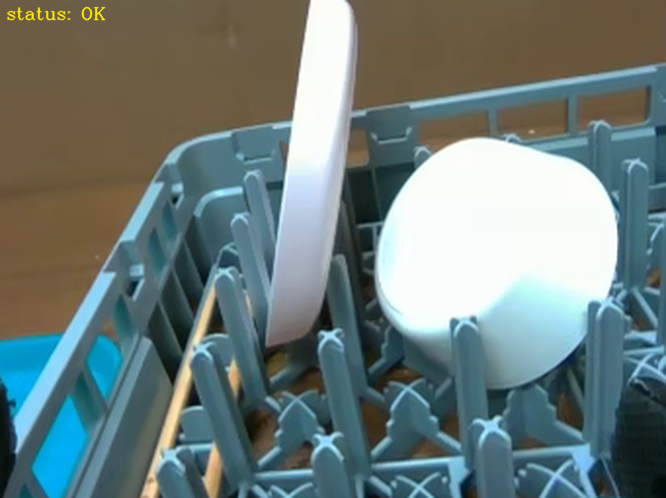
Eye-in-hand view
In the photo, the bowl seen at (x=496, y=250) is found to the right of the gripper.
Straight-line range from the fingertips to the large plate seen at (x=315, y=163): 0.157 m.
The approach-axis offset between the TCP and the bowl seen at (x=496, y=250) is 0.154 m.
